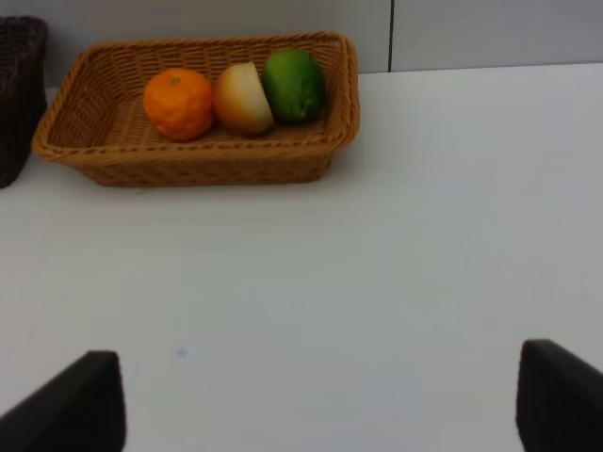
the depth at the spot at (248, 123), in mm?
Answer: 534
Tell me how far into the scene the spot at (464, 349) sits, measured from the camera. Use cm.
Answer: 38.6
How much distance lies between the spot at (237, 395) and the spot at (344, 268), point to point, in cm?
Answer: 12.8
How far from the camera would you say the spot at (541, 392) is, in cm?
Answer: 11.5
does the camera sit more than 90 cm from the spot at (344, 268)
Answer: No
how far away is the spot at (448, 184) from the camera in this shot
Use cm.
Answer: 49.9
